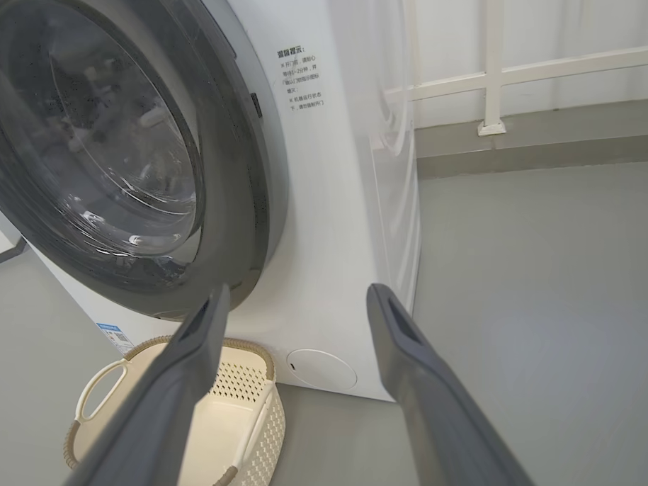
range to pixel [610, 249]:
0.658 meters.
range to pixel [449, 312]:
0.620 meters.
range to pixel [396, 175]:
0.448 meters.
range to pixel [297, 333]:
0.449 meters.
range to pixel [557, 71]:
0.876 meters.
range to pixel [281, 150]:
0.302 meters.
